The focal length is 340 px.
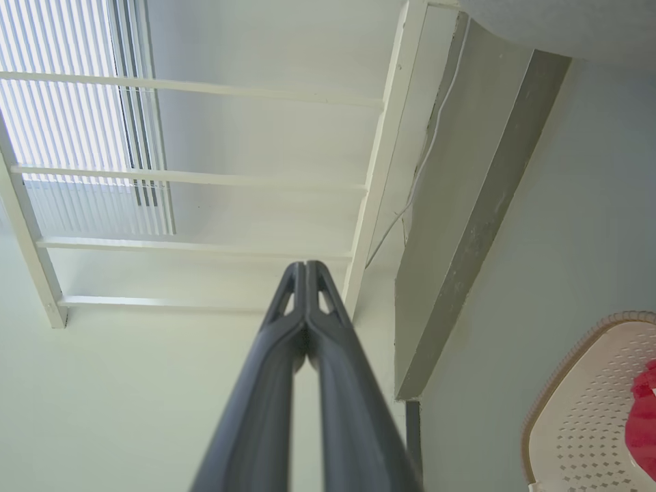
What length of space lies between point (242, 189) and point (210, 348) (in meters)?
0.485

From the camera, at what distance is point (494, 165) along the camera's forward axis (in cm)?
65.3

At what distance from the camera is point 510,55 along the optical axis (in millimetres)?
607

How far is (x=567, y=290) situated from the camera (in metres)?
0.565

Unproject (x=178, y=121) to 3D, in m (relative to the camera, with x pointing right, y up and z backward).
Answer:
(-0.415, 0.347, -0.887)

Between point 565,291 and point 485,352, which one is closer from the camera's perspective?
point 565,291

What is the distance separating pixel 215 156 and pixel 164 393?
702 millimetres

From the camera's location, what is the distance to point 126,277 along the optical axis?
948 mm

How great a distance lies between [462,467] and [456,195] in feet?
2.103

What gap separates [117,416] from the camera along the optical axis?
857 millimetres

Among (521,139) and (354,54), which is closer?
(521,139)

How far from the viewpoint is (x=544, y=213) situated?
61.6 centimetres

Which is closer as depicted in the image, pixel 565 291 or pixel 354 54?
pixel 565 291

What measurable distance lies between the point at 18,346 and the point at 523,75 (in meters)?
1.378

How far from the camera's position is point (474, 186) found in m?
0.699

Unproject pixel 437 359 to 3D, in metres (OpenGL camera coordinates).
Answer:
(0.301, -0.315, -0.948)

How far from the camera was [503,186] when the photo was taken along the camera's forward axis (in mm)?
679

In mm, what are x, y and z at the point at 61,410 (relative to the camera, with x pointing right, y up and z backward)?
(-734, -457, -832)

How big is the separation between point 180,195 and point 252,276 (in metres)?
0.331

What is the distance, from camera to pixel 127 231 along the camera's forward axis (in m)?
0.974

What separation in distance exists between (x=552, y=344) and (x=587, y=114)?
14.73 inches
